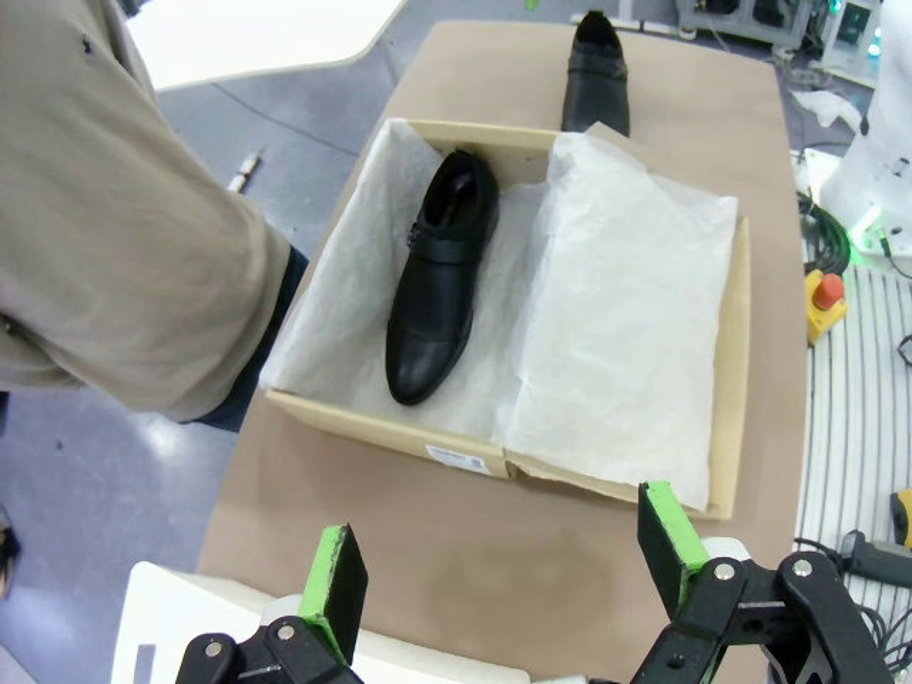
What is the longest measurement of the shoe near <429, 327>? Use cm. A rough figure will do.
27
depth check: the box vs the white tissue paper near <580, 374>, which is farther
box
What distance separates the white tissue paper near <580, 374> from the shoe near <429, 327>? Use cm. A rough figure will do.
16
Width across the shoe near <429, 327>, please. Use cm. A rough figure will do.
8
